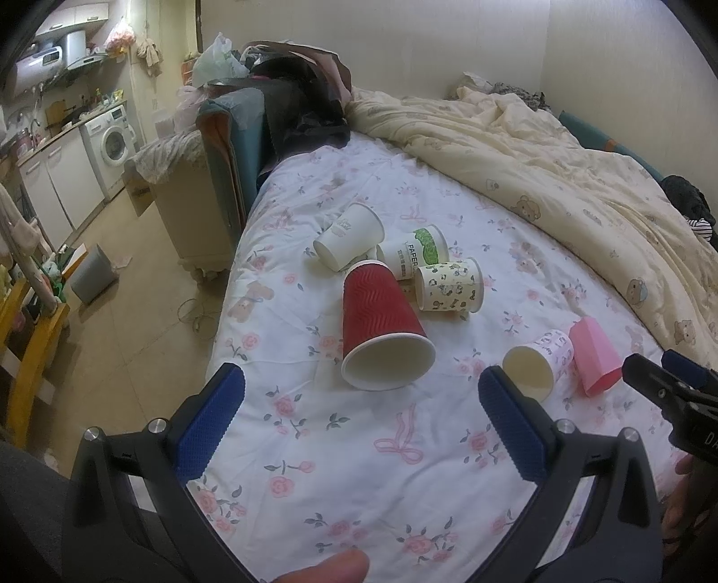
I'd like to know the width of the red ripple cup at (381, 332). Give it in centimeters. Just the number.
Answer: 7.5
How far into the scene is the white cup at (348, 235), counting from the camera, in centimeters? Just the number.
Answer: 35.5
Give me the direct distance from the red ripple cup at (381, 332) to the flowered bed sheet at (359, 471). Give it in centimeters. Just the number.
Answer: 12.9
